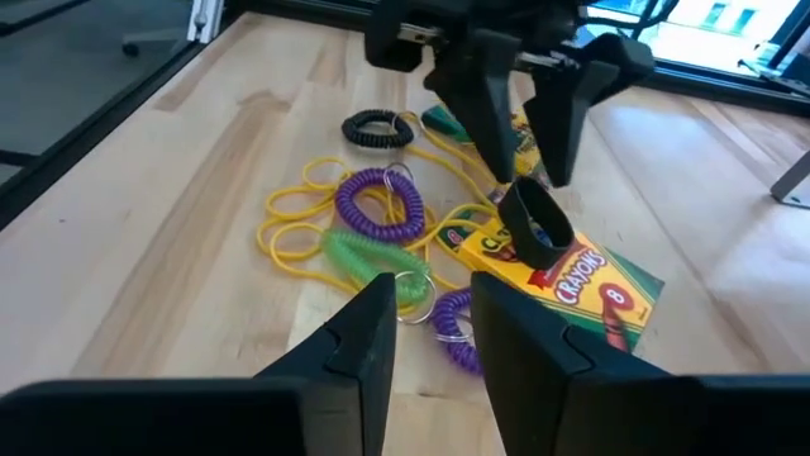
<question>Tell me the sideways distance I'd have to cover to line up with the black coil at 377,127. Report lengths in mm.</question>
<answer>30 millimetres to the left</answer>
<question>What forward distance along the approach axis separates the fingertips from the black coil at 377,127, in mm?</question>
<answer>224 millimetres</answer>
